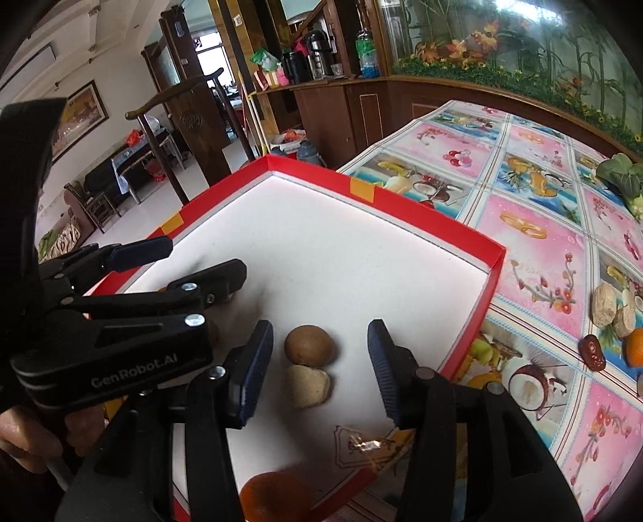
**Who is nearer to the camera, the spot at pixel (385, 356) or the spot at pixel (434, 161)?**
The spot at pixel (385, 356) is closer.

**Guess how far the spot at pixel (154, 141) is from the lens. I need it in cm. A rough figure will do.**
Roughly 70 cm.

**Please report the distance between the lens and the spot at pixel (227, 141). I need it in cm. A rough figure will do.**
The camera is 307 cm from the spot at pixel (227, 141).

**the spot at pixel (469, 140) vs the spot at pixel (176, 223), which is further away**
The spot at pixel (469, 140), by depth.

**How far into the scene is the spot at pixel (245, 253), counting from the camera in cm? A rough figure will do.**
20 cm, roughly.

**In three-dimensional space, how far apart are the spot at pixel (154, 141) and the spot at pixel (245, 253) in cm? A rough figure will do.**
Roughly 89 cm in a straight line.

